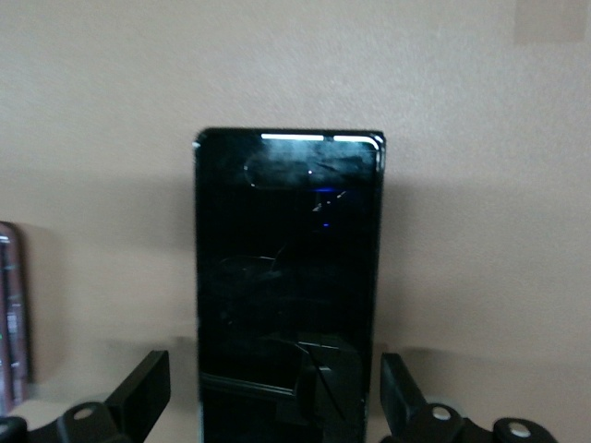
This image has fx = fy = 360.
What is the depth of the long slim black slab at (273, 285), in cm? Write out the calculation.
Real size ~ 6.9 cm
Opposite edges: (197, 285), (376, 285)
Size in the image = 376 - 197 = 179 px
Depth = focal length * real size / size in the image = 360 * 6.9 / 179 = 13.9 cm
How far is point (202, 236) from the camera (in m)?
0.137
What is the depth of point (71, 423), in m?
0.100
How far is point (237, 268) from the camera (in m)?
0.137
